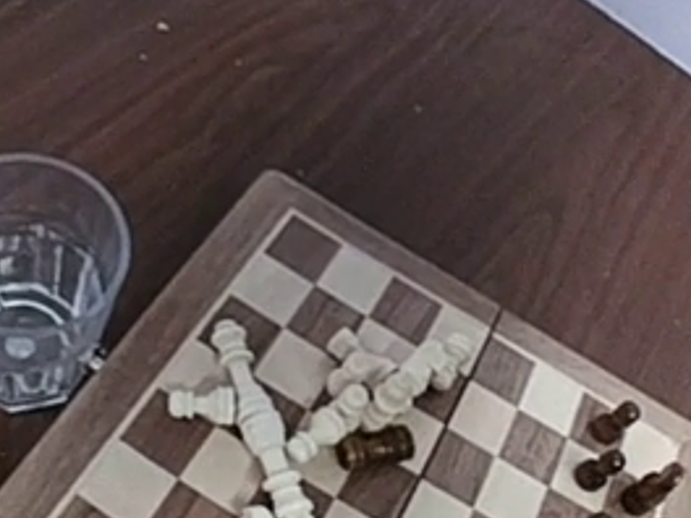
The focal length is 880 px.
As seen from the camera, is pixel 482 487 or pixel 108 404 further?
pixel 482 487

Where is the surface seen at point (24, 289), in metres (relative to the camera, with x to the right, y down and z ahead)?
(-0.150, 0.016, 0.396)

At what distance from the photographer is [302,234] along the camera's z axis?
0.447 m

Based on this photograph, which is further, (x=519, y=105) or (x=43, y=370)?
(x=519, y=105)

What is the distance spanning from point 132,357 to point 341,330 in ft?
0.316

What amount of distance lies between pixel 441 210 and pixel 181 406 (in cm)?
21.9

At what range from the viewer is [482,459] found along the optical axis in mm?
404

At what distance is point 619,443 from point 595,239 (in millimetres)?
160

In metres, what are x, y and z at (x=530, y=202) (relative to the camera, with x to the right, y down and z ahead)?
(0.116, -0.035, 0.547)

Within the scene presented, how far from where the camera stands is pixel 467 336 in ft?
1.449

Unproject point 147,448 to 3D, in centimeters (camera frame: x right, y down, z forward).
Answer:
(-8.2, 8.0, 35.8)

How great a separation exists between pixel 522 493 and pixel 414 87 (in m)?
0.288

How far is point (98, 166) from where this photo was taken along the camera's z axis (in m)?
0.462

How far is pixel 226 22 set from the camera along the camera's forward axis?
55.7 cm

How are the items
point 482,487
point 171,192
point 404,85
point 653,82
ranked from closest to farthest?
1. point 482,487
2. point 171,192
3. point 404,85
4. point 653,82

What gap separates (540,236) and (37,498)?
13.14 inches

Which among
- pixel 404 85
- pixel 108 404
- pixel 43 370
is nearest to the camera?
pixel 43 370

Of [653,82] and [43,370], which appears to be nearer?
[43,370]

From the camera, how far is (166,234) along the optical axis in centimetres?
45.2

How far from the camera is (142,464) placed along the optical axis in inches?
13.96

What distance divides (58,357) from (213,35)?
11.07 inches

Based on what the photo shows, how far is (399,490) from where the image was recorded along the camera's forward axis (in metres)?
0.382

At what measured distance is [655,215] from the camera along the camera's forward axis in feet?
1.899
